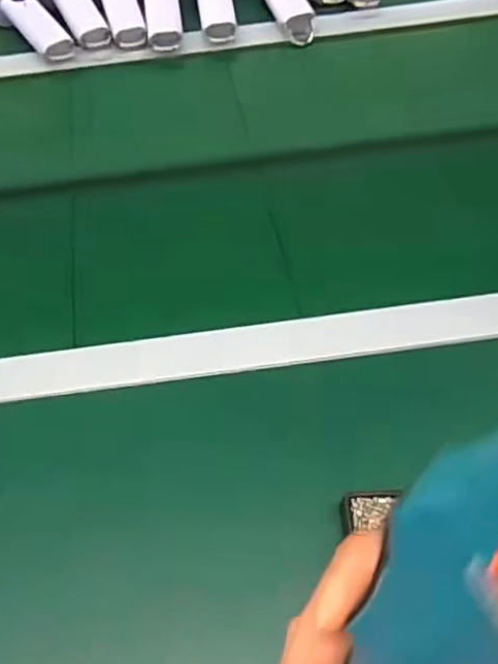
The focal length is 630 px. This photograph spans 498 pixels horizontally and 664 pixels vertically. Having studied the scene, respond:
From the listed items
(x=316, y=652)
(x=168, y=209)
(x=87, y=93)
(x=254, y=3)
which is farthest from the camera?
(x=254, y=3)

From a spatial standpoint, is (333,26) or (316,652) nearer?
(316,652)

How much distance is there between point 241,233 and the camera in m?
0.55

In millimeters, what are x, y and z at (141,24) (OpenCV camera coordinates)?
(-128, -365, 735)

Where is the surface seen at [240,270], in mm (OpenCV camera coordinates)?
(-9, -54, 555)

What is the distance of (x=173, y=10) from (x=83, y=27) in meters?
0.11

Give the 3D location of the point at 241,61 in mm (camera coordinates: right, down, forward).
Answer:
(-10, -316, 734)

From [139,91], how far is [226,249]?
27.4 cm

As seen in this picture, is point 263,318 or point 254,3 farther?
point 254,3

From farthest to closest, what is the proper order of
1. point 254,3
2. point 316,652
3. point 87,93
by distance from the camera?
point 254,3 > point 87,93 > point 316,652

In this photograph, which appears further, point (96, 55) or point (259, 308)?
point (96, 55)

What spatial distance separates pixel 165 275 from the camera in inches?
21.51

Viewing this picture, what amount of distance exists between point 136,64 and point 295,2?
19.9 cm

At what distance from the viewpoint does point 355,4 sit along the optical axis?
2.551 ft

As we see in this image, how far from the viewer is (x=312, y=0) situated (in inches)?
30.13

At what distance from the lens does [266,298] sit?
21.92 inches

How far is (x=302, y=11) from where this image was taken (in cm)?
74.0

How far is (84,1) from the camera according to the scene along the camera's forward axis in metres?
0.74

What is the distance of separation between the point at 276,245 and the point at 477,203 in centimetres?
54.3

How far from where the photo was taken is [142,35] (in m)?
0.73

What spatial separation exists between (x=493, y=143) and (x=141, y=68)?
0.52m

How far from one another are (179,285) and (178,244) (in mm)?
35

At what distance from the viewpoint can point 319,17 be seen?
751 mm
